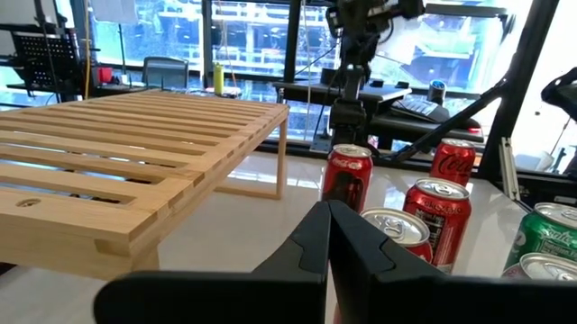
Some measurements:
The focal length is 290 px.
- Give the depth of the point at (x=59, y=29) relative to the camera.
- 1846mm
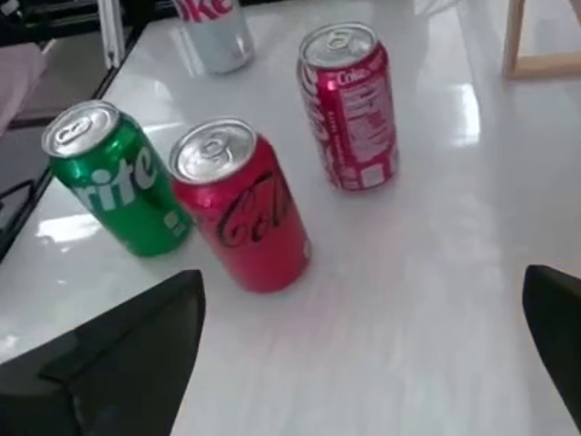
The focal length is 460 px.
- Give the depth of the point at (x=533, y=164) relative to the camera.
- 360mm
